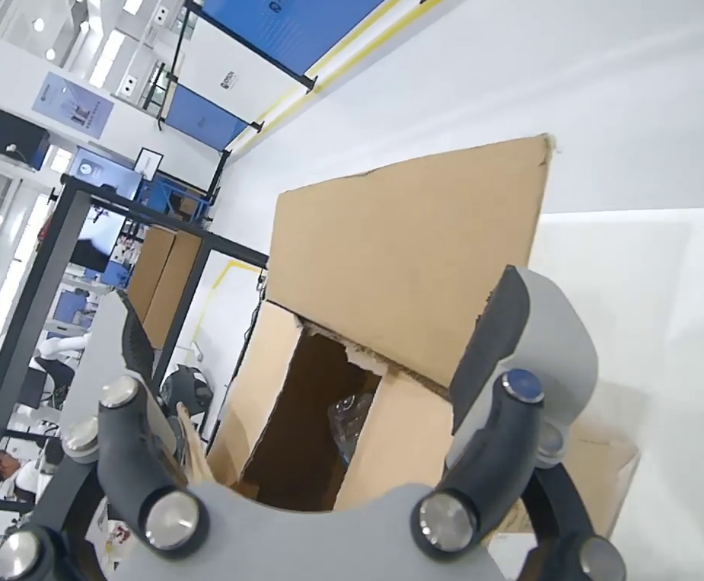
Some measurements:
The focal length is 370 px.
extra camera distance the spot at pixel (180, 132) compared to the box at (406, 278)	3018 mm
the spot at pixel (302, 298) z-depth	322 mm
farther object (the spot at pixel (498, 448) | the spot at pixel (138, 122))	the spot at pixel (138, 122)
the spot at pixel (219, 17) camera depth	2247 mm
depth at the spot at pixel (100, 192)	754 mm
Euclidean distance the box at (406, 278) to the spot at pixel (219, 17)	2895 mm
